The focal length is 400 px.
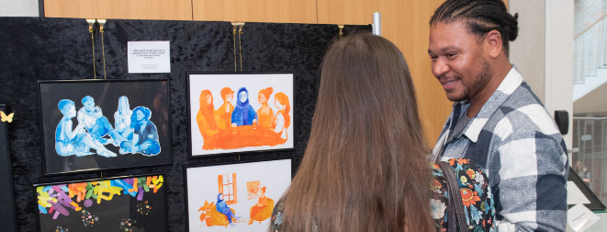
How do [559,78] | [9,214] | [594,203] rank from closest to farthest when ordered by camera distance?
[9,214] < [594,203] < [559,78]

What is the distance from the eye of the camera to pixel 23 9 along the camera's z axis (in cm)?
175

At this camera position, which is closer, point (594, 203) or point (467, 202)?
point (467, 202)

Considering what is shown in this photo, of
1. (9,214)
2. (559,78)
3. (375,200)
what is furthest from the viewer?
(559,78)

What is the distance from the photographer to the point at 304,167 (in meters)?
0.84

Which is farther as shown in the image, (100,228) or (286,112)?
(286,112)

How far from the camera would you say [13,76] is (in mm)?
1380

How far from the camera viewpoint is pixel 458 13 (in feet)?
4.13

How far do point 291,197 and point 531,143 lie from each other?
2.13ft

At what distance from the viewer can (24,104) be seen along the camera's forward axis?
55.1 inches

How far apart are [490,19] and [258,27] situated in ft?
3.00

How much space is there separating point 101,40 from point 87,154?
1.43ft

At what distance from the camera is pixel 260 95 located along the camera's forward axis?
1.75 meters

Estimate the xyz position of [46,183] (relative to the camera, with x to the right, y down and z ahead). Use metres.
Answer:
(-0.96, 0.25, 1.43)

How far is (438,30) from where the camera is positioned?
4.28 ft

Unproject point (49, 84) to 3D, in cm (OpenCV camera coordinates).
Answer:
(-93, -12, 141)

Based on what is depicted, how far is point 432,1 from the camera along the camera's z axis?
258 centimetres

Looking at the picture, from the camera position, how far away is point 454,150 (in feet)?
4.20

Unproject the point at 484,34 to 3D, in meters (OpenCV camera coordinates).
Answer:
(0.54, -0.24, 1.25)

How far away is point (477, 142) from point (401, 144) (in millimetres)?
496

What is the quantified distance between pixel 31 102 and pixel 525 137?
1.60m

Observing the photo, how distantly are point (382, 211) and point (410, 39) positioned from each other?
1.93 metres

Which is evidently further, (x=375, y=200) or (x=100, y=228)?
(x=100, y=228)
